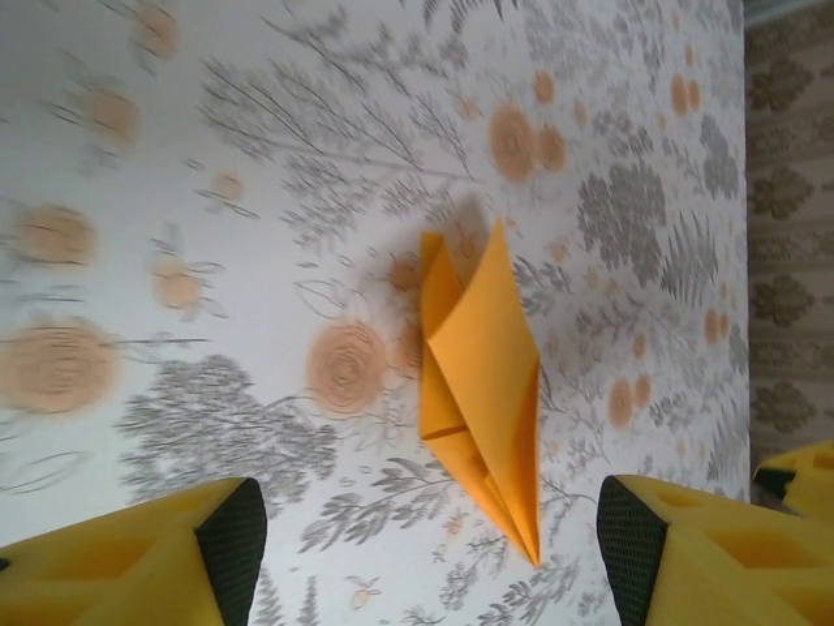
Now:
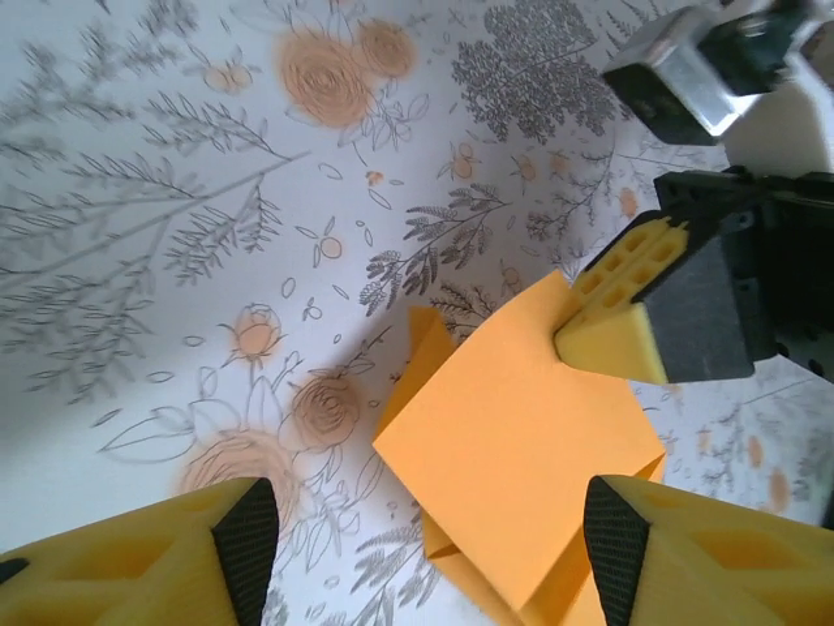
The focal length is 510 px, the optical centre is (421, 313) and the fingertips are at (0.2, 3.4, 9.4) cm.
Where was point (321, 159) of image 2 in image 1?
[488, 191]
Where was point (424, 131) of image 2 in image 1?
[548, 213]
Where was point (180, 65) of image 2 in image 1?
[446, 84]
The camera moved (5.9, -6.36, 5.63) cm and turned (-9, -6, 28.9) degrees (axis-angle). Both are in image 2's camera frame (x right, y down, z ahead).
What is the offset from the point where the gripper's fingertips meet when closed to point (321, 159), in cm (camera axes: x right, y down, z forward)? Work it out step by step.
In image 1: (488, 191)
Lens distortion: small
Corrected for the turn = (488, 191) rotated by (9, 6, -28.9) degrees = (453, 71)
Disparity in x = 453 - 321 = 132 px
Pixels from centre = 453 - 421 = 32 px
Depth = (focal length * move right - pixels from centre * move ahead) / disparity = (510 * 5.9 - 32 * 5.63) / 132 = (3009 - 180.16) / 132 = 2828.84 / 132 = 21.4 cm
Right of the camera = (x - centre x) * depth / focal length = (321 - 421) * 21.4 / 510 = -4.2 cm
Down from the camera = (y - centre y) * depth / focal length = (159 - 313) * 21.4 / 510 = -6.5 cm
Offset = (right, down, depth) - fingertips = (-4.2, -6.5, 21.4) - (0.2, 3.4, 9.4) = (-4.4, -9.9, 12.0) cm
Between the fingers? no
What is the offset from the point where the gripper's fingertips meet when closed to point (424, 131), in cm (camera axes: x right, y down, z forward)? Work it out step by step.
In image 1: (548, 213)
Lens distortion: small
Corrected for the turn = (548, 213) rotated by (9, 6, -28.9) degrees = (522, 58)
Disparity in x = 522 - 424 = 98 px
Pixels from centre = 522 - 421 = 101 px
Depth = (focal length * move right - pixels from centre * move ahead) / disparity = (510 * 5.9 - 101 * 5.63) / 98 = (3009 - 568.63) / 98 = 2440.37 / 98 = 24.9 cm
Right of the camera = (x - centre x) * depth / focal length = (424 - 421) * 24.9 / 510 = 0.1 cm
Down from the camera = (y - centre y) * depth / focal length = (131 - 313) * 24.9 / 510 = -8.9 cm
Offset = (right, down, depth) - fingertips = (0.1, -8.9, 24.9) - (0.2, 3.4, 9.4) = (-0.1, -12.3, 15.5) cm
Between the fingers? no
